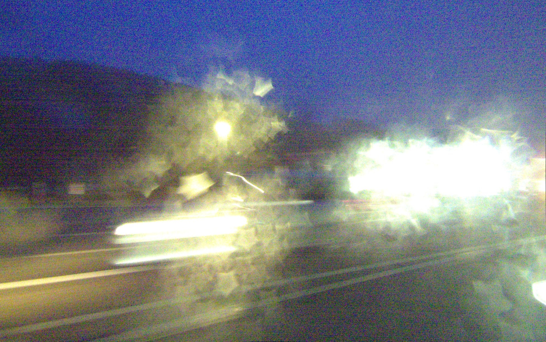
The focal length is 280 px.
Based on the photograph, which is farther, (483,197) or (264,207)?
(483,197)

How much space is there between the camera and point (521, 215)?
389 inches

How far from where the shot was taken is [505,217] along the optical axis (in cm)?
943

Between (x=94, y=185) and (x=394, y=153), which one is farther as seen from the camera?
(x=94, y=185)

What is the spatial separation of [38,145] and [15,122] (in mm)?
9266

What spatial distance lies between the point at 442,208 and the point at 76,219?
1271cm

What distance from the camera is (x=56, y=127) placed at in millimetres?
68746

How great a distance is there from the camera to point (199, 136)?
3556 cm

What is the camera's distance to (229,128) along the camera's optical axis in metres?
38.0

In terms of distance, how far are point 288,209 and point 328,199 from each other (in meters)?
0.85

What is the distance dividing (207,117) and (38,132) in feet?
179

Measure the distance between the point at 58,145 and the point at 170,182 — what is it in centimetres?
4841

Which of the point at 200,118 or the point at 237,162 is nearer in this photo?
the point at 200,118

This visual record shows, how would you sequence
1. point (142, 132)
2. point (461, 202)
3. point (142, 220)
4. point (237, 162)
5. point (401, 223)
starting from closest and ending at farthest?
point (401, 223) < point (142, 220) < point (461, 202) < point (142, 132) < point (237, 162)

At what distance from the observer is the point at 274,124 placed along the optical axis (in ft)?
141

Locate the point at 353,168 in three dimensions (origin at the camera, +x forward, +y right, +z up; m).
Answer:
(5.63, 1.58, 0.09)

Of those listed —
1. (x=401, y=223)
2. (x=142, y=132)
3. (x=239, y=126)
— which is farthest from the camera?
(x=239, y=126)

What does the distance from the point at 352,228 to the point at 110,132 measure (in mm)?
49562

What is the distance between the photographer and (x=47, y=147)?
67.7 meters

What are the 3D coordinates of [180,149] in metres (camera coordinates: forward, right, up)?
(36.67, -12.42, 2.94)

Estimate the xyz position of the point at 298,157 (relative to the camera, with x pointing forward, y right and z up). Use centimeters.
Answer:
(4549, 383, 242)

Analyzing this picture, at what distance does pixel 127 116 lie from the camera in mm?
44312

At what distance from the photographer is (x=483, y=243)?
6.04 meters
